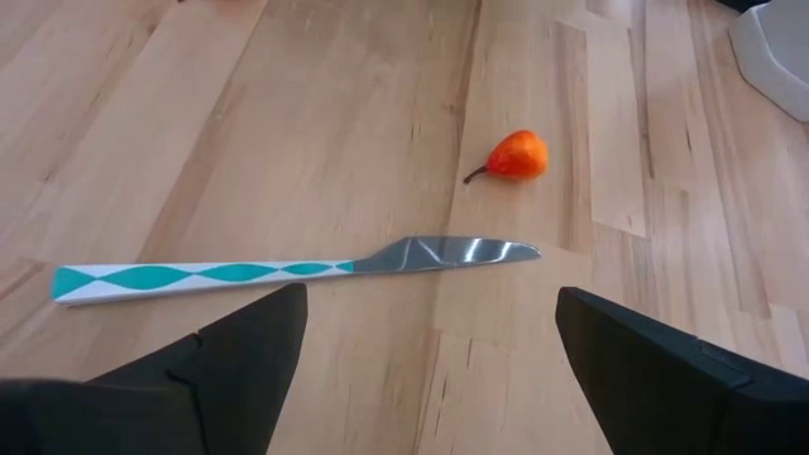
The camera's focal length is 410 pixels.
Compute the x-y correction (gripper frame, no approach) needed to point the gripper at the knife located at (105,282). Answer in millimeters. left by 130 millimeters, then down by 21 millimeters
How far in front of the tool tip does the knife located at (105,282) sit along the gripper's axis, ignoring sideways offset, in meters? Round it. 0.05 meters
